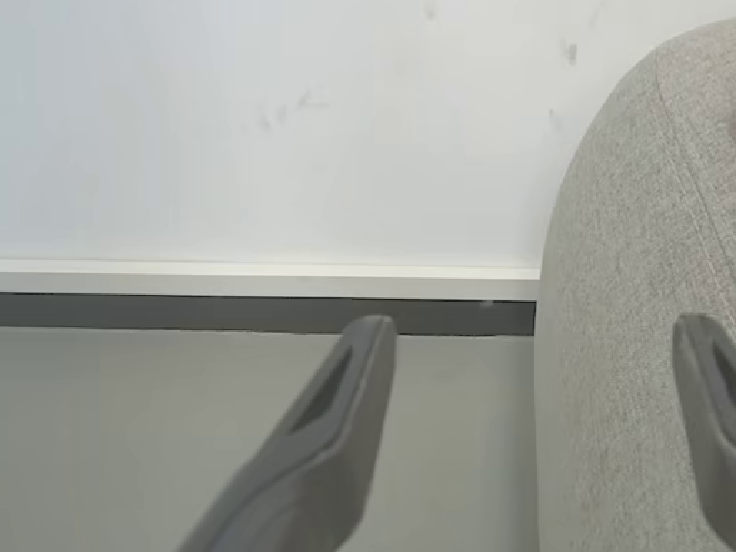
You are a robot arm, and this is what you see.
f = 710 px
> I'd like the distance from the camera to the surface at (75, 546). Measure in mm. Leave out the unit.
495
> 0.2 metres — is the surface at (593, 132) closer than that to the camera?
No
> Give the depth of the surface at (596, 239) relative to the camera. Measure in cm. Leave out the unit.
24.0
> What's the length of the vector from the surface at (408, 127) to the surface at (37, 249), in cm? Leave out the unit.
31.4
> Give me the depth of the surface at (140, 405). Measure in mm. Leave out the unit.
583
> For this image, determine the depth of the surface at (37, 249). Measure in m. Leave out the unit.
0.615
